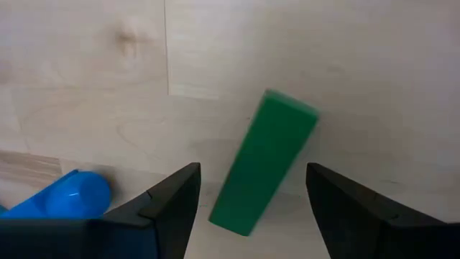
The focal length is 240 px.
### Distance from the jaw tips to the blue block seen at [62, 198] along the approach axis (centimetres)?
0.5 centimetres

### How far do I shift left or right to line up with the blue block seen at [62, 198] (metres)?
left 0.099 metres

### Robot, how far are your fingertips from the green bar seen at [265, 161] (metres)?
0.008 metres

